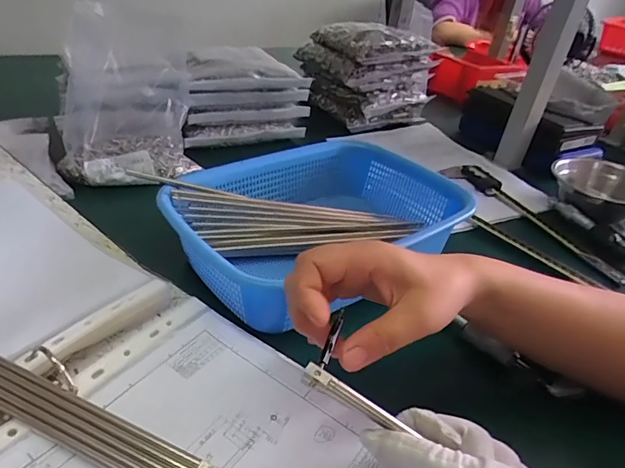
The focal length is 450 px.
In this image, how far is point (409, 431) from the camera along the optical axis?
22.0cm

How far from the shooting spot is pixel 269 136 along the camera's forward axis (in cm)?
70.0

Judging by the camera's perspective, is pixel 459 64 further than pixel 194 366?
Yes

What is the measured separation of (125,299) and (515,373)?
1.061 feet

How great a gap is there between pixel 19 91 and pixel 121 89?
0.57 m

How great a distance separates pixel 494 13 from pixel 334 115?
426mm

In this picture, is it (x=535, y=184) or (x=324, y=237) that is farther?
(x=535, y=184)

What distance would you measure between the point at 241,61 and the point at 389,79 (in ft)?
0.81

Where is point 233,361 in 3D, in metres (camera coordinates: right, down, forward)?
(-0.058, 0.094, 0.319)

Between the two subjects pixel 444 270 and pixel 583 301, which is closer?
pixel 444 270

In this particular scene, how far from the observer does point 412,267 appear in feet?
0.87

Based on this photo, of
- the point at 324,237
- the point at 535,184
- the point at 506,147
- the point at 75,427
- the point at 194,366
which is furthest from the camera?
the point at 506,147

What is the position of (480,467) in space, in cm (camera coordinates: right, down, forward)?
(7.6, 10.7, 20.0)

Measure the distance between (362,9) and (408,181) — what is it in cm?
160.4

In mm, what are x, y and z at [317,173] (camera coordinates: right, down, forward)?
(5, -73, 565)

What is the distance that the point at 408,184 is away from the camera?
1.750ft

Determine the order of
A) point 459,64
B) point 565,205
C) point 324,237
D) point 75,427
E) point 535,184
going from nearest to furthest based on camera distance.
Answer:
point 75,427, point 324,237, point 565,205, point 535,184, point 459,64

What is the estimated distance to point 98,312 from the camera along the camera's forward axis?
0.34 metres

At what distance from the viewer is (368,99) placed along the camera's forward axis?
0.77m

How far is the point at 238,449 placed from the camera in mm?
264

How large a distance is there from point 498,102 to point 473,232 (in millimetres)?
287

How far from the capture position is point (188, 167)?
0.61 meters

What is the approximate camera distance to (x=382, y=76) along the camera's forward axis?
2.464 feet
